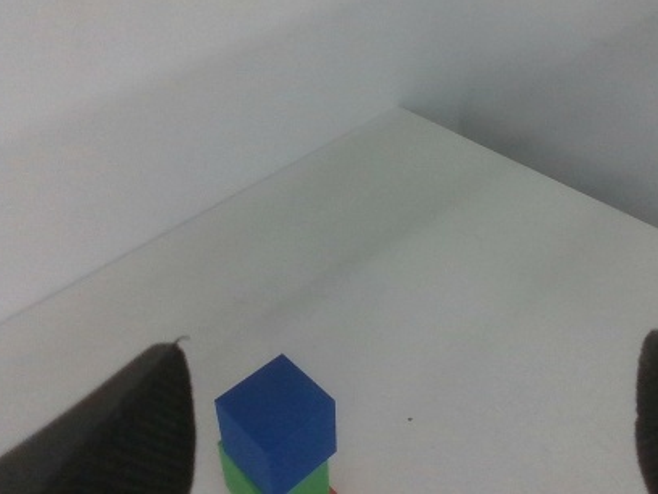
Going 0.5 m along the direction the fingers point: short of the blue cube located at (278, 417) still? nope
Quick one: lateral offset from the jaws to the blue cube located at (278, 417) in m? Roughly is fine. left: 0.07 m
